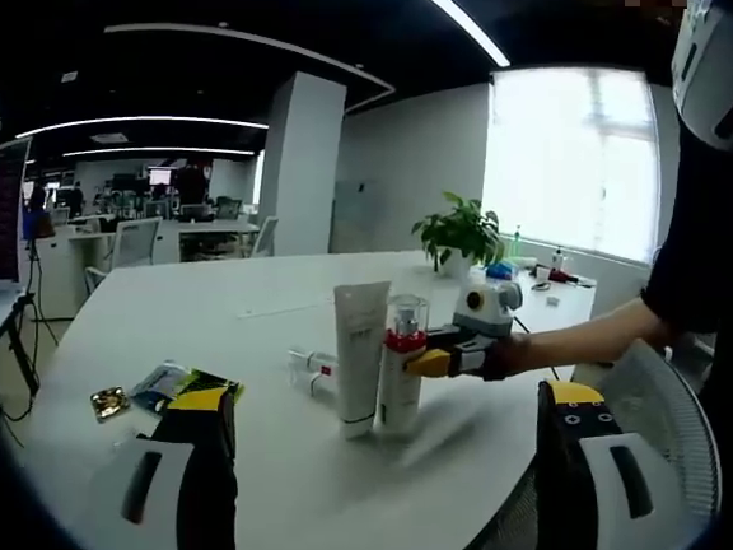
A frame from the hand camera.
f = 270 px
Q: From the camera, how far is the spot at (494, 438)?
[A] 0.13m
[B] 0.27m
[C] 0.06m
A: B
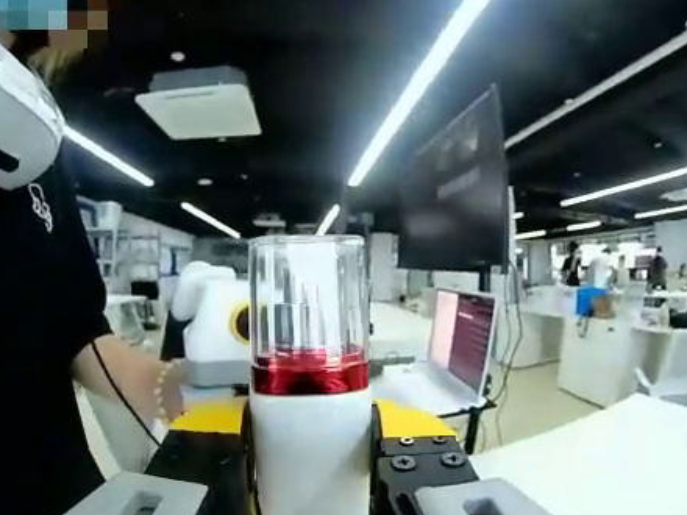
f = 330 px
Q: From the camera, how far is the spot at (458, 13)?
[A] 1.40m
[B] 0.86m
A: A
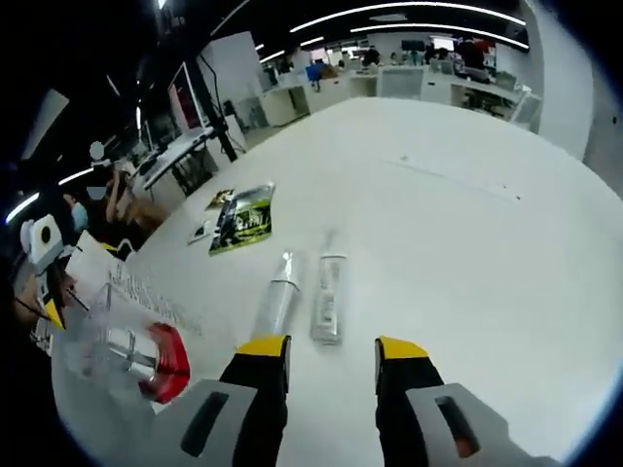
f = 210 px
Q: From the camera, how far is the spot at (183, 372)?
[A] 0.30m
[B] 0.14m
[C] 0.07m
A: C
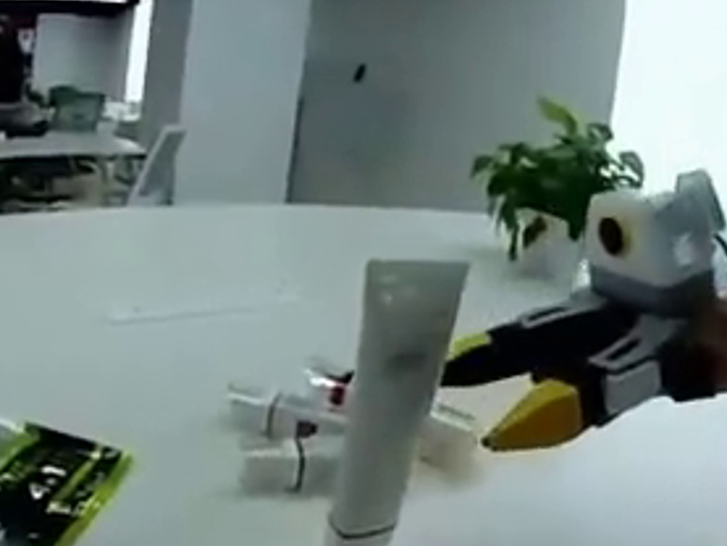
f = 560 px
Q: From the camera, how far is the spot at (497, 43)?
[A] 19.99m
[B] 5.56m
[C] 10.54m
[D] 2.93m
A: D
